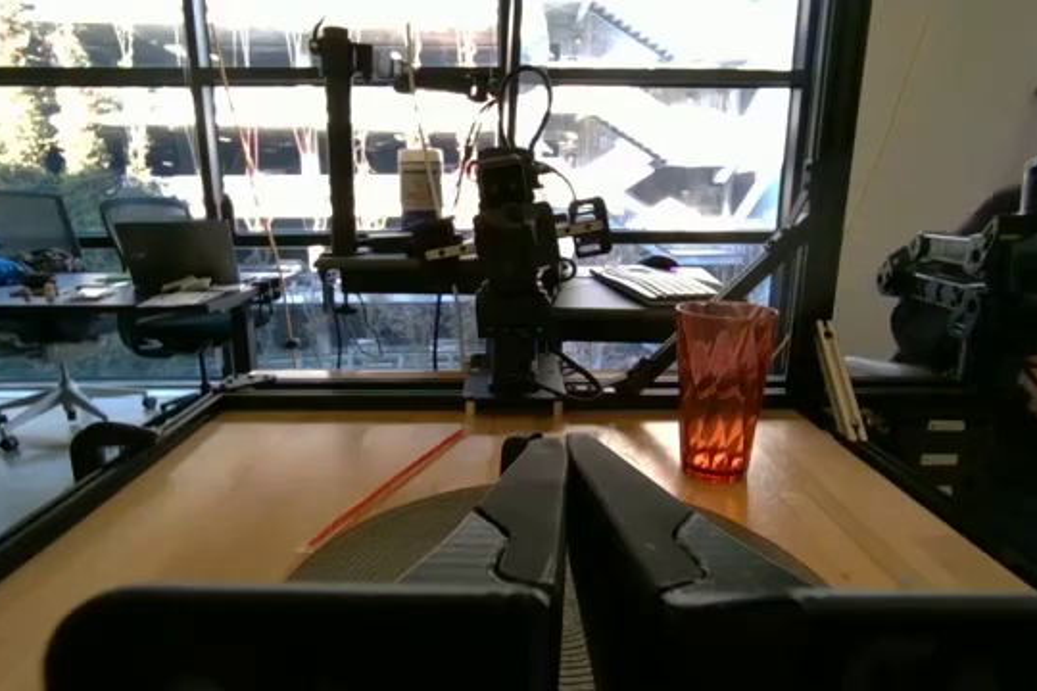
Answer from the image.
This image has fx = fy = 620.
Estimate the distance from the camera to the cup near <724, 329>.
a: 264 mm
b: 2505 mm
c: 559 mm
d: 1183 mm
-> c
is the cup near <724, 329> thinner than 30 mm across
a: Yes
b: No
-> b
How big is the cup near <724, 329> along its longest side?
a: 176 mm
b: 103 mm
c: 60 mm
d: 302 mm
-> a
